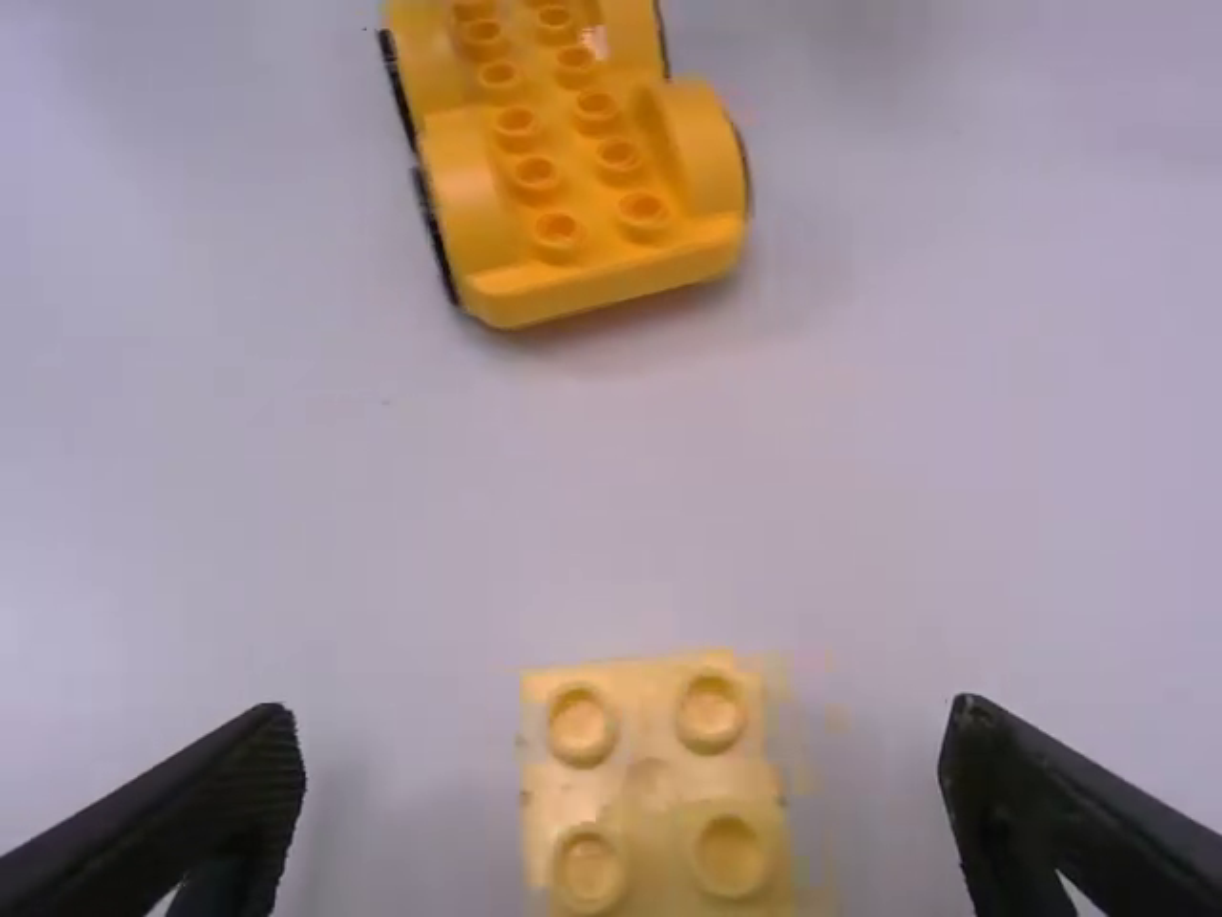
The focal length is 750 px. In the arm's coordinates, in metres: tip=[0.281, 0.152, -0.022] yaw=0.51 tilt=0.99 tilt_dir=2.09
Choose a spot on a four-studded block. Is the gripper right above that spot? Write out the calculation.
Four-studded block: at (652, 782)
Spot straight below the gripper: (618, 741)
Gap right in the image ≈ 0.004 m
Gap up in the image ≈ -0.006 m
Image right, in the arm's axes = (cos(yaw), sin(yaw)) = (cos(0.51), sin(0.51)) = (0.873, 0.488)
Image up, in the arm's axes = (-sin(yaw), cos(yaw)) = (-0.488, 0.873)
Move = gap right · image right + gap up · image up = 0.004 · (0.873, 0.488) + (-0.006) · (-0.488, 0.873) = (0.006, -0.003) m
Target = tip + move = (0.281, 0.152) + (0.006, -0.003) = (0.287, 0.149) m
Distance to move = √(0.006² + (-0.003)²) = 0.007 m
Lined up (within 0.02 m)? 0.007 < 0.02, so yes
